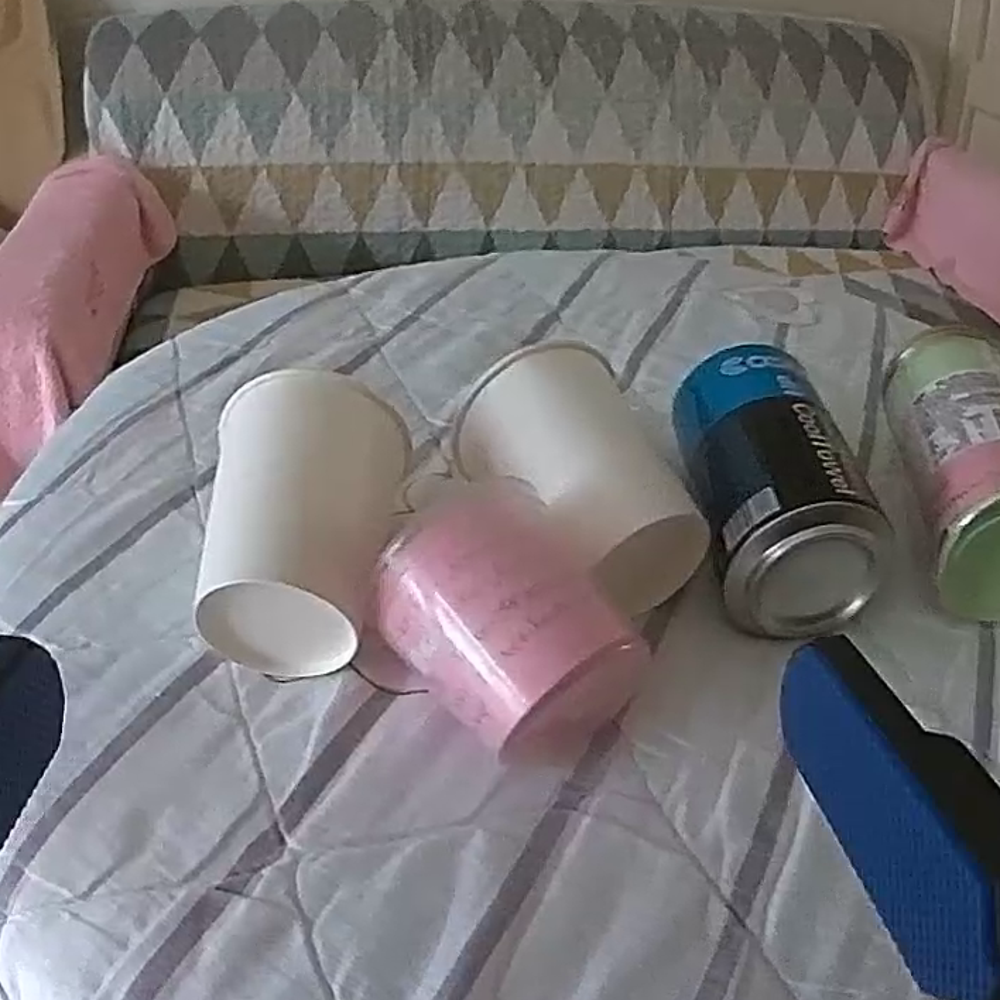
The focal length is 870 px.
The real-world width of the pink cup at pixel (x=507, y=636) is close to 6 centimeters.
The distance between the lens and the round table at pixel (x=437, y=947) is 19 centimeters.
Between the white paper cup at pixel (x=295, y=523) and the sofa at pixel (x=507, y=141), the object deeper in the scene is the sofa.
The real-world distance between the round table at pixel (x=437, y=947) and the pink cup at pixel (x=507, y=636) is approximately 9 centimeters.
